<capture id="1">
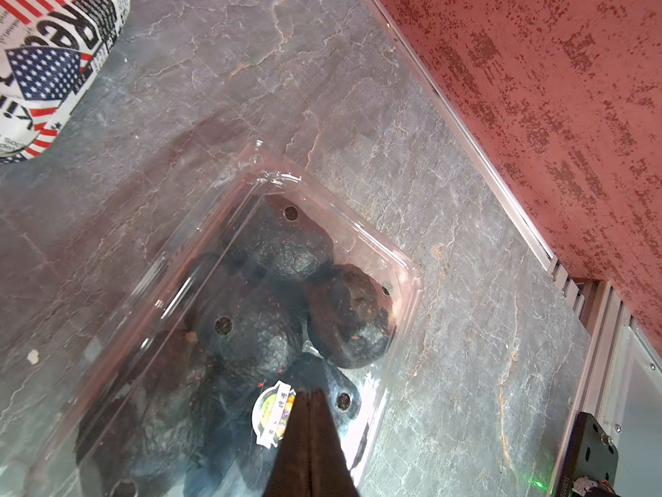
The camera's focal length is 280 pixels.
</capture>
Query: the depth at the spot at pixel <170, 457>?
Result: 11.9 centimetres
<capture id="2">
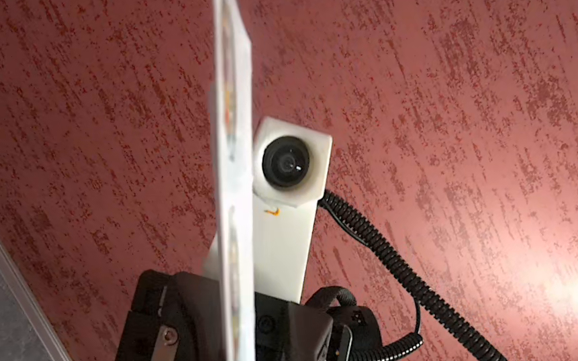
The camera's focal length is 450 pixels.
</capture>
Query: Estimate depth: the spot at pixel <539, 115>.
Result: 70.7 centimetres
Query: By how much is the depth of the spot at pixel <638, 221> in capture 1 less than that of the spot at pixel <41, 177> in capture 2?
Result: 28.6 centimetres
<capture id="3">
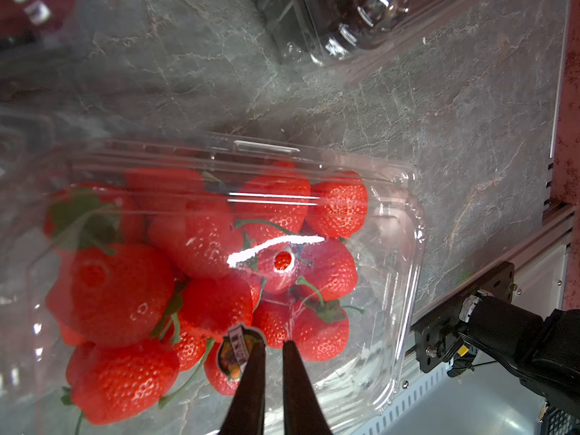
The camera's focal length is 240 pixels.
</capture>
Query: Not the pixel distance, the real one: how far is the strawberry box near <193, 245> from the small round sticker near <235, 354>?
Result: 4.5 centimetres
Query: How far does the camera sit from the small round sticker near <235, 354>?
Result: 9.4 centimetres
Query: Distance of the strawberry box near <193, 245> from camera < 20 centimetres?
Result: yes
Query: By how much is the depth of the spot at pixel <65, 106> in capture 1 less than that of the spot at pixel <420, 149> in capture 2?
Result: 53.9 centimetres
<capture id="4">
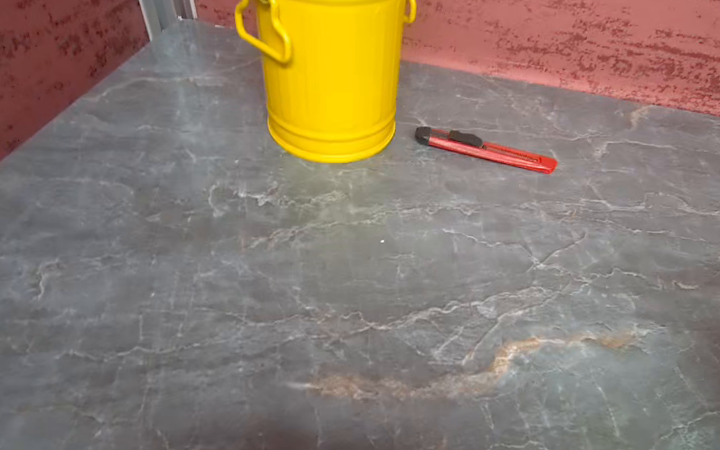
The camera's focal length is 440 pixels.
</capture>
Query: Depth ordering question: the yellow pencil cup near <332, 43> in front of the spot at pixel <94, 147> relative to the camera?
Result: yes
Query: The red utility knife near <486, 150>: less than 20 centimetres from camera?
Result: no
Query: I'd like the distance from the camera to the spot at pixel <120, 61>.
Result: 42.2 centimetres
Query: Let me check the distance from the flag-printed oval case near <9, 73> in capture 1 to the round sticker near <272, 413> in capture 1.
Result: 22.4 centimetres
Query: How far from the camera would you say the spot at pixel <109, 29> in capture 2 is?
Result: 68.4 centimetres
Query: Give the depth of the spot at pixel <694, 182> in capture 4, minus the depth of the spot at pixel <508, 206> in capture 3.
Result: -5.8 centimetres
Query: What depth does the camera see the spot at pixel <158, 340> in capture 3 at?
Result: 11.4 centimetres
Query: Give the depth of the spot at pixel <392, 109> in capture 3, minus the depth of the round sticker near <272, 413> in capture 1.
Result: 10.5 centimetres
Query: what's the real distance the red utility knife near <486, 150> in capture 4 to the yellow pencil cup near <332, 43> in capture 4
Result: 12.9 centimetres
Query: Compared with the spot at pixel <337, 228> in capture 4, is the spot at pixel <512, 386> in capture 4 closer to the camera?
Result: yes
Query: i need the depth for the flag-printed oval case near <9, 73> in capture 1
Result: 14.2 centimetres
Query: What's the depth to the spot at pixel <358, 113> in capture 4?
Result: 28.3 centimetres
